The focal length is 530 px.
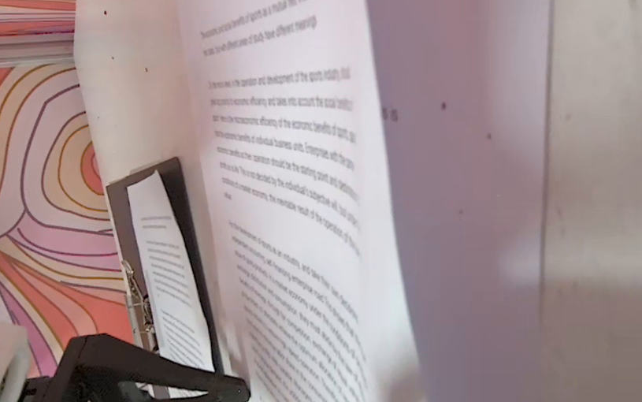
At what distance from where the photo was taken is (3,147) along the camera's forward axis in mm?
888

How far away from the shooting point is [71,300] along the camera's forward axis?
0.911m

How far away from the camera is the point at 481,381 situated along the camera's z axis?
105mm

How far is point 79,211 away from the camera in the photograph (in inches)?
36.31

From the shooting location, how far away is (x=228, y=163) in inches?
9.27

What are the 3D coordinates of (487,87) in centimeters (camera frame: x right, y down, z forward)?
(2.8, -1.8, 8.6)

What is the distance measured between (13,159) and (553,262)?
3.147 feet

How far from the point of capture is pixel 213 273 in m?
0.309

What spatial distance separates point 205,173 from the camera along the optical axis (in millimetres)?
276

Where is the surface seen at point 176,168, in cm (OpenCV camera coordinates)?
(-8.4, -1.9, 33.2)

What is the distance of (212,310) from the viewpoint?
333 mm

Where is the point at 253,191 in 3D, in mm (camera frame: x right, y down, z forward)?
(-25, -4, 212)

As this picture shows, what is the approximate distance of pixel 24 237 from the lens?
89.3cm
